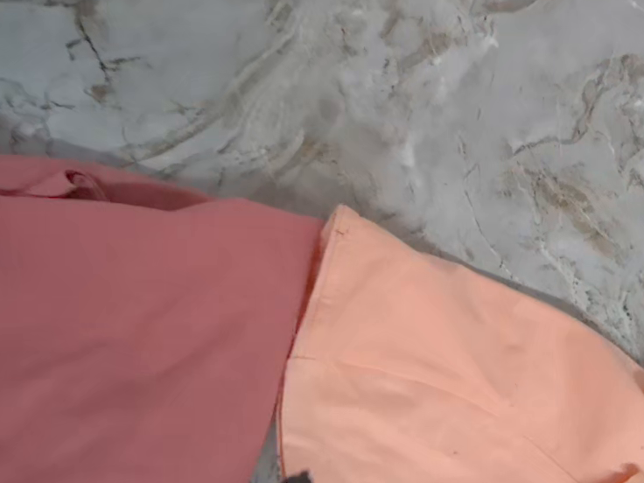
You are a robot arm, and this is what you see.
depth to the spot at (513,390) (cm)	31.3
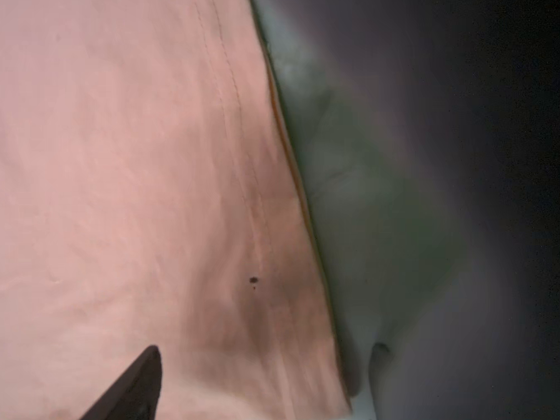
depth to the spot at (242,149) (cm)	10.5
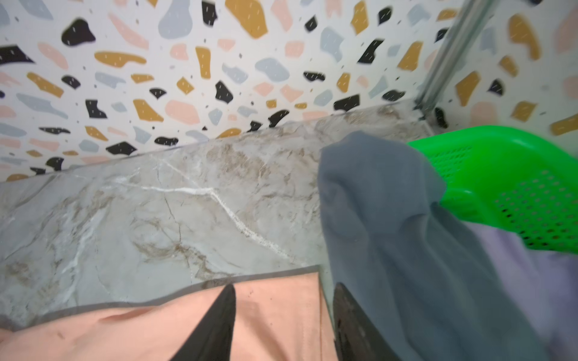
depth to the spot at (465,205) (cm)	29.8
